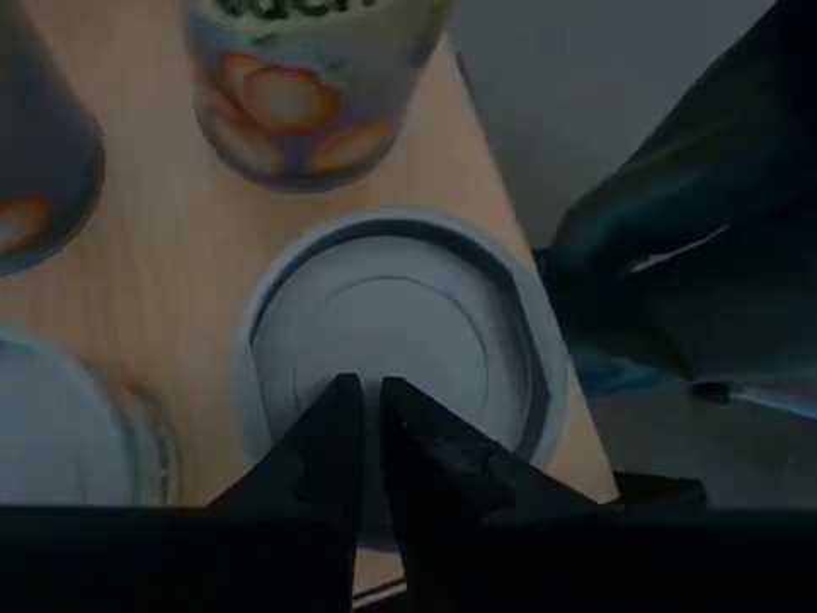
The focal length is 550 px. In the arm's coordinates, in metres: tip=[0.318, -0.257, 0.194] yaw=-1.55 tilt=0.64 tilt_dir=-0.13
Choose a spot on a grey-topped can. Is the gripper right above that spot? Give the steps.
Grey-topped can: pixel (402, 332)
Where the gripper would land: (344, 428)
Gap right in the image ~ 0.007 m
Gap up in the image ~ 0.019 m
Image right, in the arm's axes = (cos(yaw), sin(yaw)) = (cos(-1.55), sin(-1.55)) = (0.021, -1.000)
Image up, in the arm's axes = (-sin(yaw), cos(yaw)) = (1.000, 0.021)
Move = gap right * image right + gap up * image up = 0.007 * (0.021, -1.000) + 0.019 * (1.000, 0.021) = (0.019, -0.007) m
Target = tip + move = (0.318, -0.257) + (0.019, -0.007) = (0.337, -0.264) m
Distance to move = sqrt(0.019**2 + (-0.007)**2) = 0.02025 m
Lined up (within 0.02 m)? 0.02025 >= 0.02, so no
